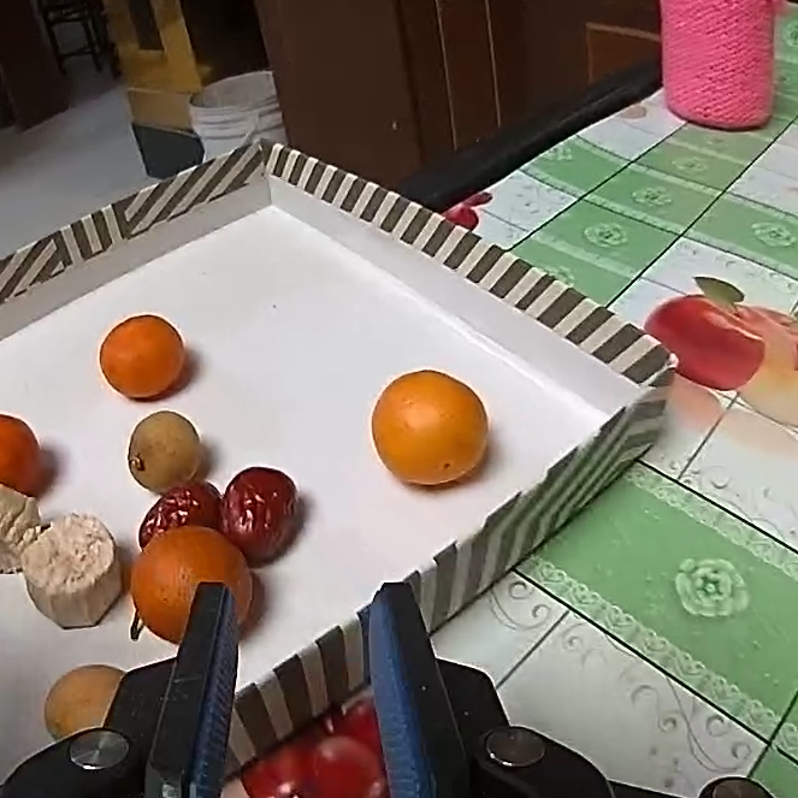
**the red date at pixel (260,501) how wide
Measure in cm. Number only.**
2.1

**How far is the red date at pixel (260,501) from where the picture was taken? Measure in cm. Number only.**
21.0

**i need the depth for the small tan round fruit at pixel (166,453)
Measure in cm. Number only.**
22.6

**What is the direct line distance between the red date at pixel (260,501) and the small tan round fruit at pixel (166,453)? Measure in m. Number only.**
0.036

